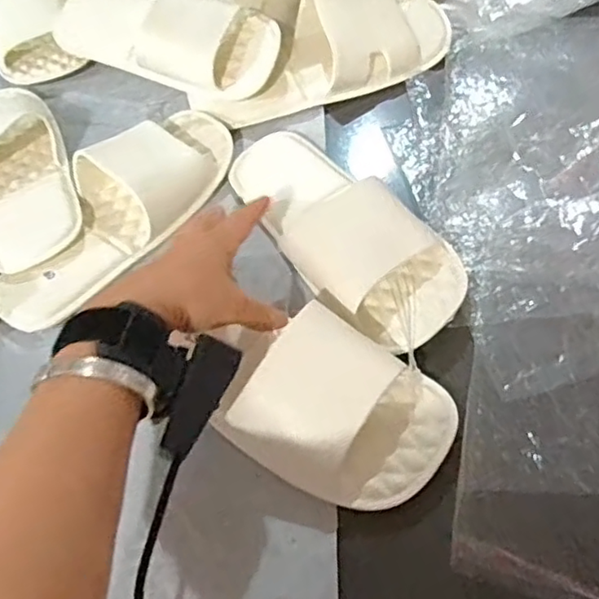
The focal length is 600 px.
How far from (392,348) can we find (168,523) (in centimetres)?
18.7

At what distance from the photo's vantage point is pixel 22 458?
285 millimetres

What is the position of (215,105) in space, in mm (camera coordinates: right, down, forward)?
(-80, -191, 598)

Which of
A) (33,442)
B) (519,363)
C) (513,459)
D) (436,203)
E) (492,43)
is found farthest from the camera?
(492,43)

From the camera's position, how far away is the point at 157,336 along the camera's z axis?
346 millimetres

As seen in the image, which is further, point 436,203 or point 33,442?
point 436,203

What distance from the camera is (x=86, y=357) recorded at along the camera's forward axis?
0.324m

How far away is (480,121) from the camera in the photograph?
53.6cm

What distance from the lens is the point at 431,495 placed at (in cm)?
39.0

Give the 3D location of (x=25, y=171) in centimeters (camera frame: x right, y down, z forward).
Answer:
(-25.6, -12.3, 60.3)

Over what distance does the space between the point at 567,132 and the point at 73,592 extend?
0.479 meters

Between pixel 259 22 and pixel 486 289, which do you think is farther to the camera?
pixel 259 22

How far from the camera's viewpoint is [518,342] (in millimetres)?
428

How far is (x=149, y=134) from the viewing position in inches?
21.64

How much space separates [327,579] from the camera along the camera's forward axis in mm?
382

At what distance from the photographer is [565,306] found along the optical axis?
43.1 centimetres

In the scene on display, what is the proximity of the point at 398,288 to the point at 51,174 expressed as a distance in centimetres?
34.7

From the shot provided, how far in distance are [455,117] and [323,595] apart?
41.2 centimetres

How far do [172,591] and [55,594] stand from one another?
0.154 metres

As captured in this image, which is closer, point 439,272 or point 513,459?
point 513,459

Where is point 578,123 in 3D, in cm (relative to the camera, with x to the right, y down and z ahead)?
(24.6, -15.6, 50.2)

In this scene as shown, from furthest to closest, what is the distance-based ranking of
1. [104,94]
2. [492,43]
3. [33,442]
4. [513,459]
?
[104,94], [492,43], [513,459], [33,442]

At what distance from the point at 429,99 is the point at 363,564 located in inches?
16.43
